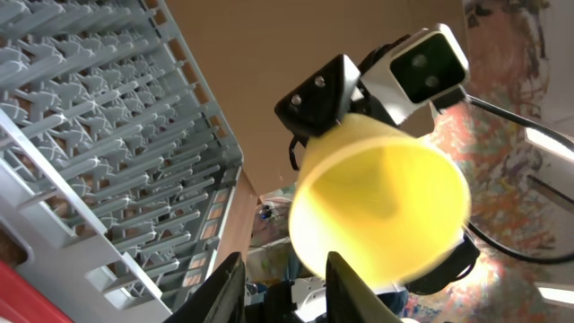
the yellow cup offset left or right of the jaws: Right 5.6 cm
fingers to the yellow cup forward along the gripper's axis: 7.3 cm
